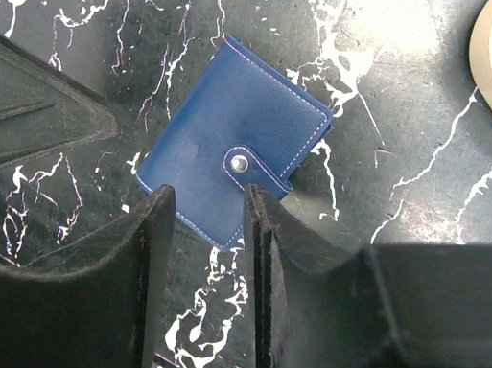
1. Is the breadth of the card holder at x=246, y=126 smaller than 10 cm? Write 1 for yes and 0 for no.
1
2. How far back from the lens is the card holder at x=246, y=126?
About 205 mm from the camera.
